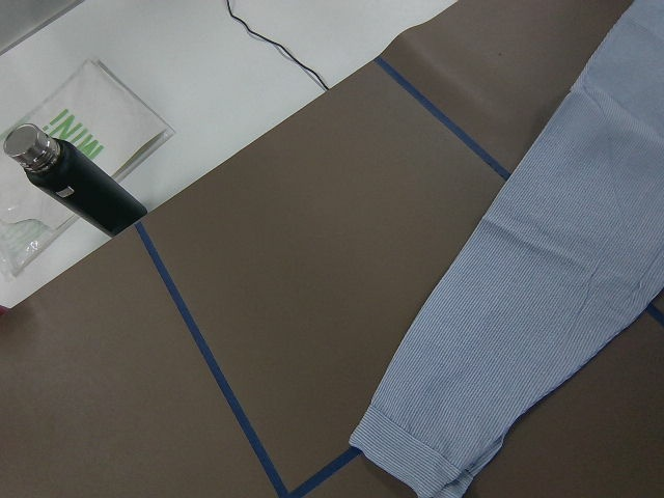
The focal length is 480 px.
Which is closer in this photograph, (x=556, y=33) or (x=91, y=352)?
(x=91, y=352)

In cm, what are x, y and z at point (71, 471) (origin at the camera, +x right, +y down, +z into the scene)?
(-28.8, 24.2, 52.9)

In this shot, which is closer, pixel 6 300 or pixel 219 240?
pixel 219 240

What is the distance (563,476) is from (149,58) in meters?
0.937

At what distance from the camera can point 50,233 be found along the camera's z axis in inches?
30.71

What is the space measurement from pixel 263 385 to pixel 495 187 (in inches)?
13.66

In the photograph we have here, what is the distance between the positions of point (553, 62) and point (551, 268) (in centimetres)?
28.3

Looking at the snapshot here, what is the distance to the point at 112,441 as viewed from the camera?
21.01 inches

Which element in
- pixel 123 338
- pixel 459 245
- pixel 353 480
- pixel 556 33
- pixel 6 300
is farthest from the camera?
pixel 6 300

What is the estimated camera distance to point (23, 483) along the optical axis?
1.752 feet

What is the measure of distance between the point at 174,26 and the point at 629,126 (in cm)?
81.7

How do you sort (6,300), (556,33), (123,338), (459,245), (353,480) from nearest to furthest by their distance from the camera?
(353,480) → (459,245) → (123,338) → (556,33) → (6,300)

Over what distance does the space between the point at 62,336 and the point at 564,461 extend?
577 millimetres

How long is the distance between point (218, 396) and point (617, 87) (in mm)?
590

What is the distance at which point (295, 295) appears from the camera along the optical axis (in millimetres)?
559

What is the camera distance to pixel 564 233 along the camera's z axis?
52.2 cm

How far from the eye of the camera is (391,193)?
1.925ft

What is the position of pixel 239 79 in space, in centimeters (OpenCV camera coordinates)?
(-16.6, -30.6, 85.6)

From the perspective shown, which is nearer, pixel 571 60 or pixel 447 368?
pixel 447 368

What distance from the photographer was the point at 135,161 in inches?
32.38

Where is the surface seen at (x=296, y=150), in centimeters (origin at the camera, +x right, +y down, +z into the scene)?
(-4.8, -13.4, 64.1)

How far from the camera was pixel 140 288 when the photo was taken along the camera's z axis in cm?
60.4

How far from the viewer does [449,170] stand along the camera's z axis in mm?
583
